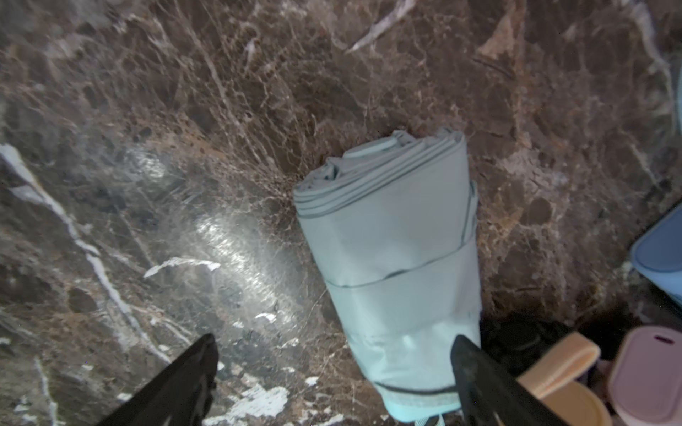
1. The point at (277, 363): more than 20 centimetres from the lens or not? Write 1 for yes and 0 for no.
0
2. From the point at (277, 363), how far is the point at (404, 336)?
The distance is about 9.7 centimetres.
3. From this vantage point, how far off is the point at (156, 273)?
That's 13.0 centimetres.
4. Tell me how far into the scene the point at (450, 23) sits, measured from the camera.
Roughly 9.6 centimetres.
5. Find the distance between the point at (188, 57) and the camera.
It's 9.5 centimetres away.
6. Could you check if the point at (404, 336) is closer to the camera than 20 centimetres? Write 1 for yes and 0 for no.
1
